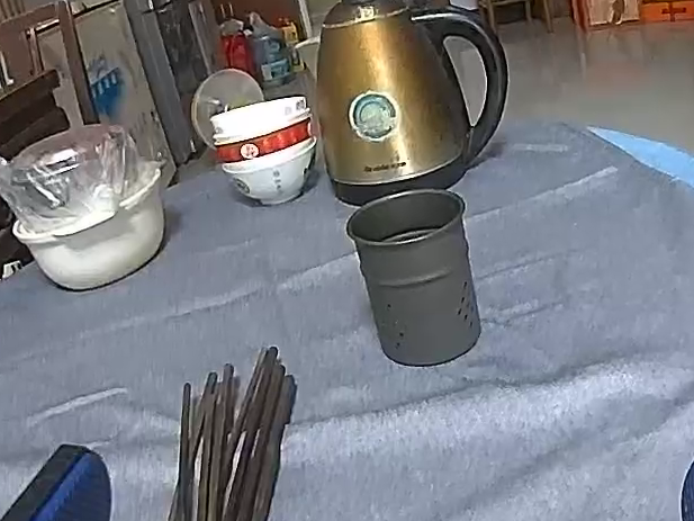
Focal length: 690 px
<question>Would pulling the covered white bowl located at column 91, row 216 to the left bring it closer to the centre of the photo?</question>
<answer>no</answer>
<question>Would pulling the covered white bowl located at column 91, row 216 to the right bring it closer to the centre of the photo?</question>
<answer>yes</answer>
